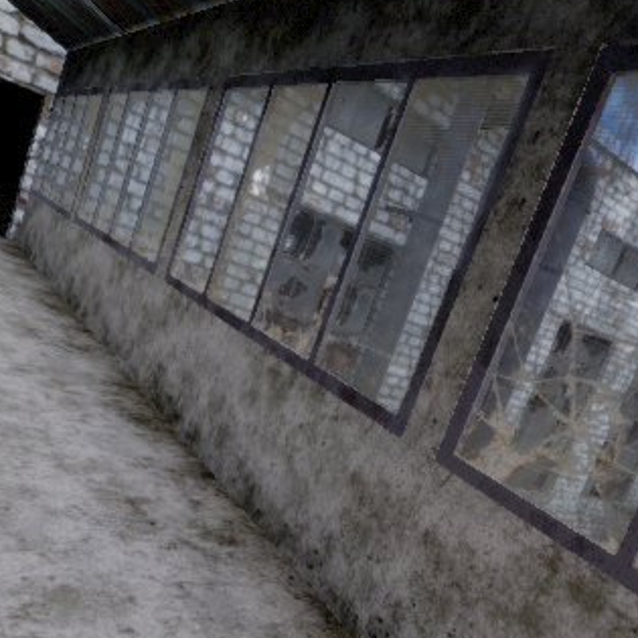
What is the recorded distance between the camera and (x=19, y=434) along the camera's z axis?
10.9 feet

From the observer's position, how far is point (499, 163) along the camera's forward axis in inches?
98.3

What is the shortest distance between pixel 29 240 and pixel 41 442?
276 inches

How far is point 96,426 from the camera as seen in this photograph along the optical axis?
381cm

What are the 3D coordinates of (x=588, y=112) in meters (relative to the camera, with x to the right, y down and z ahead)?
(0.90, -0.67, 2.23)

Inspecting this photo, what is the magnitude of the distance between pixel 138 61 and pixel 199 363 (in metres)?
4.02

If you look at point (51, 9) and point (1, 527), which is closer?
point (1, 527)

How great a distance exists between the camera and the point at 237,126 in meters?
11.7

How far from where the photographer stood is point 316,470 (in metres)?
2.91

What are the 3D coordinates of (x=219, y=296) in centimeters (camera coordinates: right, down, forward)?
(-183, -34, 1231)

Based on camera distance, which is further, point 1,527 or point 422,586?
point 1,527

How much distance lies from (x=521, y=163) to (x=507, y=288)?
0.47 m

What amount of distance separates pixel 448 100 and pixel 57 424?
12088 mm

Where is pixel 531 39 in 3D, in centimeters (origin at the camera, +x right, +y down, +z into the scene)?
(80, -102, 252)

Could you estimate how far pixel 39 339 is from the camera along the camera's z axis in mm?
5296

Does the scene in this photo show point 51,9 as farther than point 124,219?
No

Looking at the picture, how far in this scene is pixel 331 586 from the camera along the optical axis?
2636 mm

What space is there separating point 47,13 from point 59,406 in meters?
6.86

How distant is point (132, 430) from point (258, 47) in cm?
264

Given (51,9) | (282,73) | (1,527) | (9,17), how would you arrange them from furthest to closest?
(9,17), (51,9), (282,73), (1,527)

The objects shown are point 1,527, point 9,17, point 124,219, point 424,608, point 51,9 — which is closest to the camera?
point 424,608

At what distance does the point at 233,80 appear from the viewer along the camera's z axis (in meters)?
4.78

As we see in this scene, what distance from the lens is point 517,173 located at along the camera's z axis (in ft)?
7.88
